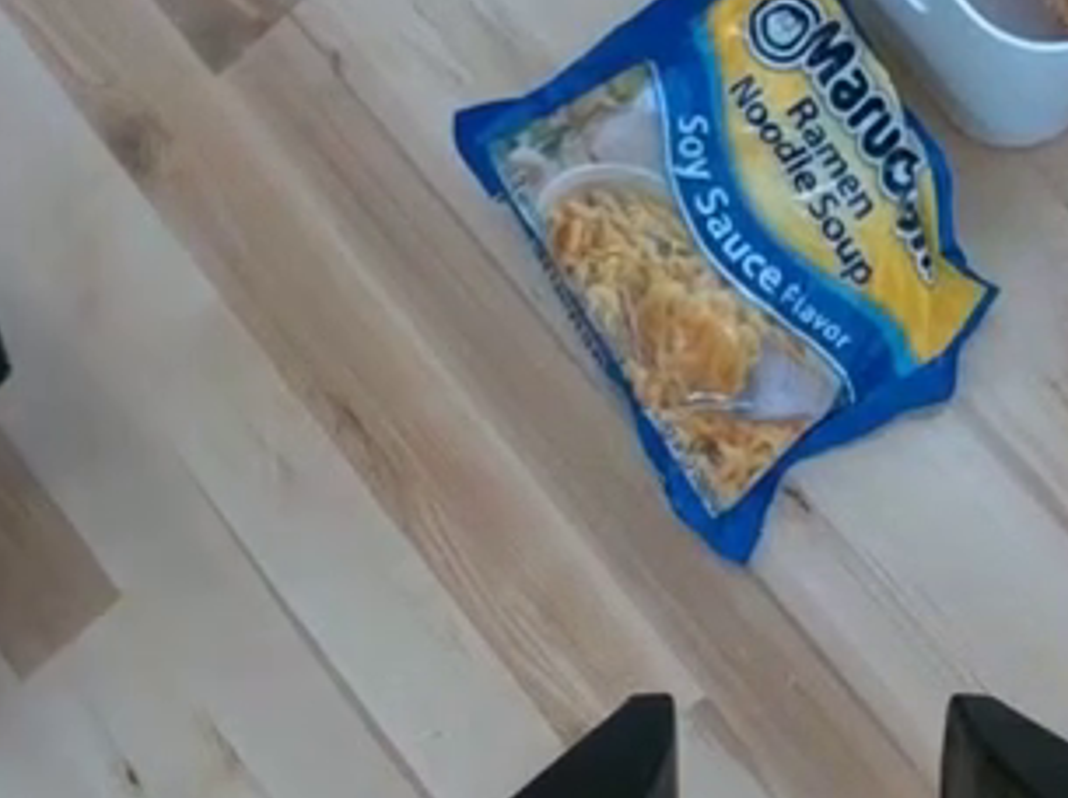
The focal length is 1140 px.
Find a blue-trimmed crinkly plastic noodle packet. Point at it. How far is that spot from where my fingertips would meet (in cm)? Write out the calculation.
Where the fingertips would meet: at (814, 743), depth ~ 10.9 cm
Blue-trimmed crinkly plastic noodle packet: at (719, 176), depth ~ 31.9 cm
Forward = object depth - fingertip depth = 31.9 - 10.9 = 21.0 cm
Right of the fingertips ~ -0.6 cm
Down from the fingertips ~ -12.4 cm
Total distance = sqrt(forward**2 + right**2 + down**2) = sqrt(21.0**2 + (-0.6)**2 + (-12.4)**2) = 24.4 cm
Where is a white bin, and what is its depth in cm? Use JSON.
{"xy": [940, 33], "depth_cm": 29.1}
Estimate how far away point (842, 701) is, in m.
0.34
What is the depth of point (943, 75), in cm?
31.0
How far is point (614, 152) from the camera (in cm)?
32.3
